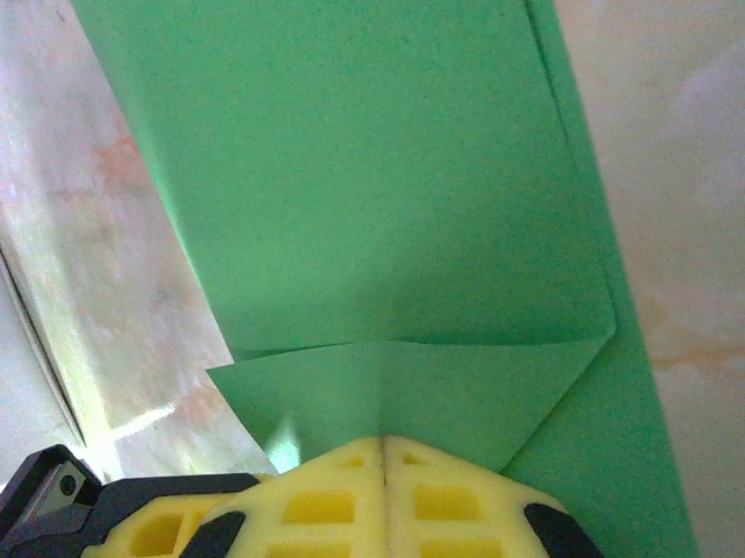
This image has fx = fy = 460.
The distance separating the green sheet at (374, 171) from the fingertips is 58 mm.
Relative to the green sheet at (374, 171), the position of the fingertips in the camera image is lower.
